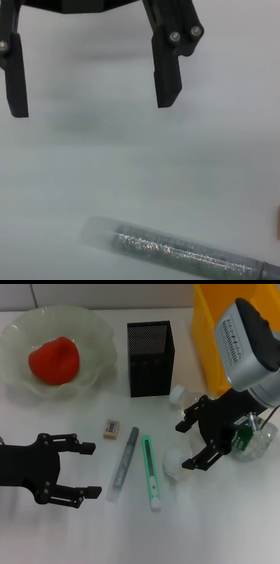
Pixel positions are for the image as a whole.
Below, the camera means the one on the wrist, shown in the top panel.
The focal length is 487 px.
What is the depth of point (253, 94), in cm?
33.9
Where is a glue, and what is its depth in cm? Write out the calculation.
Location: (199, 260)
Edge pixels: (200, 276), (209, 246)
Size in pixels = √((209 − 200)² + (276 − 246)²) = 31 px
True size ≈ 1.6 cm
Distance from the camera = focal length × true size / size in pixels = 487 × 1.6 / 31 = 25.1 cm
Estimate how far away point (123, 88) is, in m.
0.35
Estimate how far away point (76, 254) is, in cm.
27.4
